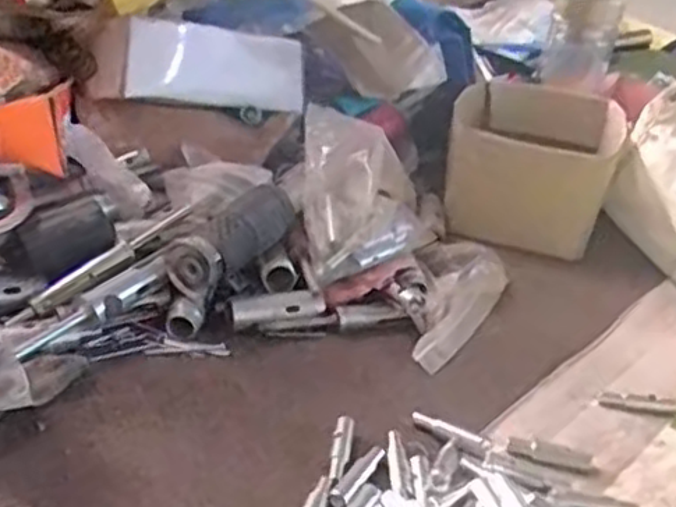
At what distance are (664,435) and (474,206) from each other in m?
0.270

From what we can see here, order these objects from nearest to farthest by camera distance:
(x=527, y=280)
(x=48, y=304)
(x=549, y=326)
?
(x=48, y=304) → (x=549, y=326) → (x=527, y=280)

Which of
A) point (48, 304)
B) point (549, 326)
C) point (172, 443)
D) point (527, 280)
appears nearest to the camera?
point (172, 443)

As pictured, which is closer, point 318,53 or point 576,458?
point 576,458

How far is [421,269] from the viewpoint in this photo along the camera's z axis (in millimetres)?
648

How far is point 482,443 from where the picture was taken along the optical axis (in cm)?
51.4

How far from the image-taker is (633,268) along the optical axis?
742mm

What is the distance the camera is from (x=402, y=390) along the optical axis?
0.558 m

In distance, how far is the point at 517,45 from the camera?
1081mm

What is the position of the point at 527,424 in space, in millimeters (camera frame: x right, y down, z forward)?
(123, 111, 543)

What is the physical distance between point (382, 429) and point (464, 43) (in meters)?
0.436

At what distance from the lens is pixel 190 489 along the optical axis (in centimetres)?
45.4

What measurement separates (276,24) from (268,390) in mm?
348

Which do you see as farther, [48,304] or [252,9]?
[252,9]

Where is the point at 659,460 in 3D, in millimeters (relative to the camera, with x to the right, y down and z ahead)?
(200, 129, 525)

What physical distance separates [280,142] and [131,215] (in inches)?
5.82

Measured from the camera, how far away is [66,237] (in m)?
0.589

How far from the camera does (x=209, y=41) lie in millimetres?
710

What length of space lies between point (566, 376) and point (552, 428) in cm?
6.1

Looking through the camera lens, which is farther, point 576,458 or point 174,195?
point 174,195

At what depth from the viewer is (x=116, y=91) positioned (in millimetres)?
685

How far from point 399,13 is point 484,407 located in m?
0.368

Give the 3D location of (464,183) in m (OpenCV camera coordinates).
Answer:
(0.111, -0.062, 0.741)
